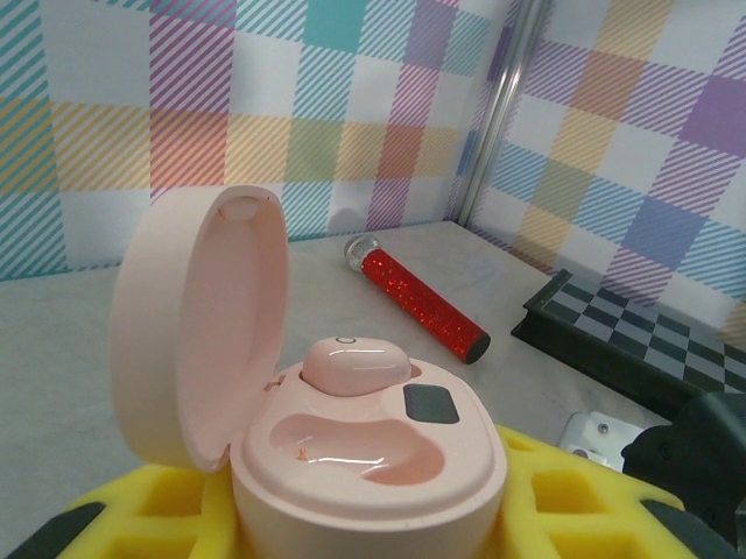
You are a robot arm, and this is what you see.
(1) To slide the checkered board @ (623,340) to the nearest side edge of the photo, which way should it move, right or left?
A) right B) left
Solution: A
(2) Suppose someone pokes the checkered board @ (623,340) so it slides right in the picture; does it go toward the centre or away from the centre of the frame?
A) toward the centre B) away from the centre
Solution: B
